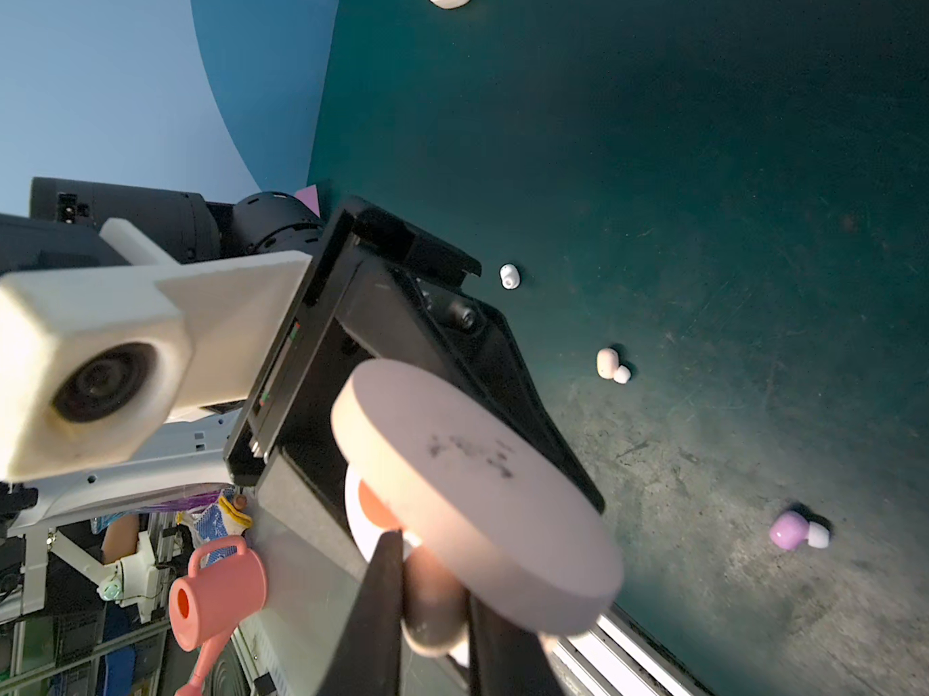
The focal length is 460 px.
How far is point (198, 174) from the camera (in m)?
0.689
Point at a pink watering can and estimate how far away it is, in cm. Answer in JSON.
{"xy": [220, 593], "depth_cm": 70.8}
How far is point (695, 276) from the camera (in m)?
0.314
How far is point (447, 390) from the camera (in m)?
0.096
